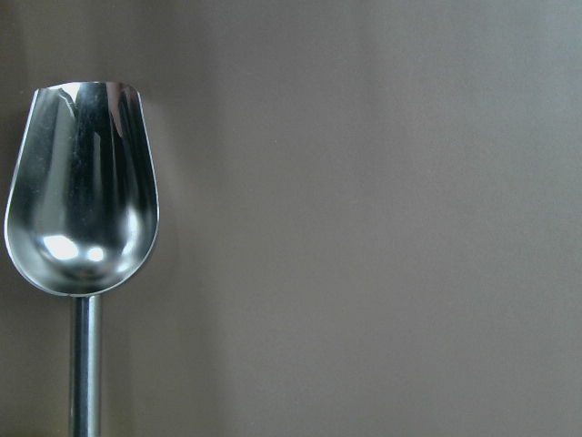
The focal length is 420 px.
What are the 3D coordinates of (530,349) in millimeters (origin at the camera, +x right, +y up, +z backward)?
(182, -101, -320)

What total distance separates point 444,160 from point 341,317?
0.138 m

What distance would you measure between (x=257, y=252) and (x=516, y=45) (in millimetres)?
240

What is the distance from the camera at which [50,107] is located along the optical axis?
0.280 metres

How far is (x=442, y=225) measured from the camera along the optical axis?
0.312 meters

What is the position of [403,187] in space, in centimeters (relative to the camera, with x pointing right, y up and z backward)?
(8.2, 2.2, -30.9)

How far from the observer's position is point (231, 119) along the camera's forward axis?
304 millimetres

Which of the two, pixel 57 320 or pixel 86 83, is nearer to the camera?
pixel 86 83

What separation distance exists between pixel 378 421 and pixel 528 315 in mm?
140

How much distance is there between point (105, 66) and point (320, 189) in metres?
0.178

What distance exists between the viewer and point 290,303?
31.5 cm

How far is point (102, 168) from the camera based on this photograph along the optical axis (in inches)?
11.19

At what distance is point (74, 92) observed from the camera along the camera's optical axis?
28.6 cm

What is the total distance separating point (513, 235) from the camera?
31.3cm

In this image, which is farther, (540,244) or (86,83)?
(540,244)

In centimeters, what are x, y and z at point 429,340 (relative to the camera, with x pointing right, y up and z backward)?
(10.4, -9.3, -31.8)

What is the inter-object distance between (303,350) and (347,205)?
0.374 feet

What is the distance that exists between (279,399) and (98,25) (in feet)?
0.996

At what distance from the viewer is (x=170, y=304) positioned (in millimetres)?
313

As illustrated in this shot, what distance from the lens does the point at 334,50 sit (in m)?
0.301
